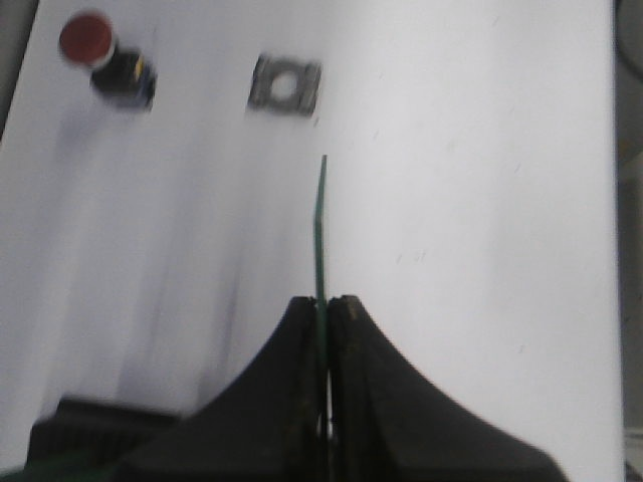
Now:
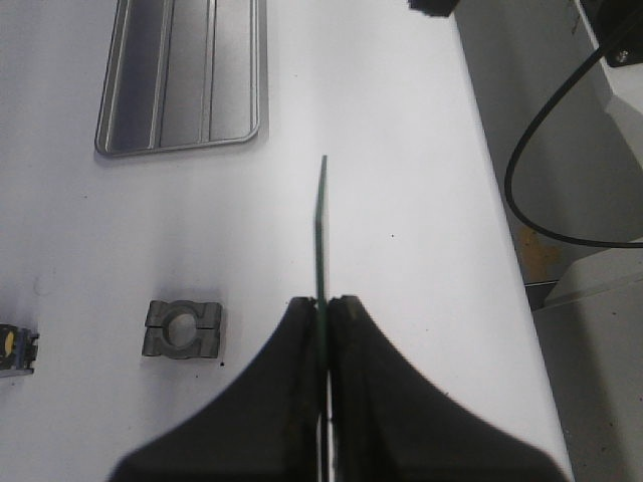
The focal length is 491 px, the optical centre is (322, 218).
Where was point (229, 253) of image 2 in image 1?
[332, 26]
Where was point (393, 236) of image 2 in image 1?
[495, 27]
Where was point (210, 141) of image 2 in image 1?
out of view
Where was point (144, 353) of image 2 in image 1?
[249, 102]
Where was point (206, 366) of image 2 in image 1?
[302, 122]
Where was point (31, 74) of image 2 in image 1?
out of view
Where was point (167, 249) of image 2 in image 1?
[274, 16]
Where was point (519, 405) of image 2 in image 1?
[585, 184]
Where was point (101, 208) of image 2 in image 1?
out of view
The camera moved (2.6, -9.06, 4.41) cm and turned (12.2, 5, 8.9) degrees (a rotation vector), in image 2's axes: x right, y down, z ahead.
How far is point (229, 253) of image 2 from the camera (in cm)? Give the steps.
In image 1: (332, 26)
Lens distortion: small
Corrected for the turn = (332, 26) rotated by (-12.2, -5, -8.9) degrees = (269, 142)
Shift in y = 142 − 253 = -111 px
Pixels from centre = 142 − 218 = -76 px
Depth = (focal length × move down − pixels from centre × move ahead) / shift = (491 × (-9.06) − (-76) × 4.41) / (-111) = (-4448.46 − (-335.16)) / (-111) = -4113.3 / (-111) = 37.1 cm
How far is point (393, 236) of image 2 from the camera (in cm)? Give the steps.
In image 1: (495, 27)
Lens distortion: small
Corrected for the turn = (495, 27) rotated by (-12.2, -5, -8.9) degrees = (418, 124)
Shift in y = 124 − 236 = -112 px
Pixels from centre = 124 − 218 = -94 px
Depth = (focal length × move down − pixels from centre × move ahead) / shift = (491 × (-9.06) − (-94) × 4.41) / (-112) = (-4448.46 − (-414.54)) / (-112) = -4033.92 / (-112) = 36.0 cm
